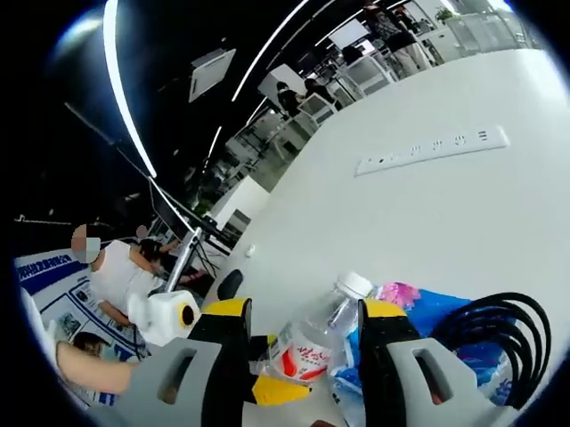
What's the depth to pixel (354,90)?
268.0 cm.
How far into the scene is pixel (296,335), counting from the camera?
13.9 cm.
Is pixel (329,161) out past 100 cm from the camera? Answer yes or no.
No.
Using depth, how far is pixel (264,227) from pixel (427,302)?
47.7 cm.
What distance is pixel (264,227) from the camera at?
54.3 cm.
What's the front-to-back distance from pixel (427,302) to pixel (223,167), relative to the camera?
456.7 cm.
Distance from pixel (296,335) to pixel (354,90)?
362.9 cm.
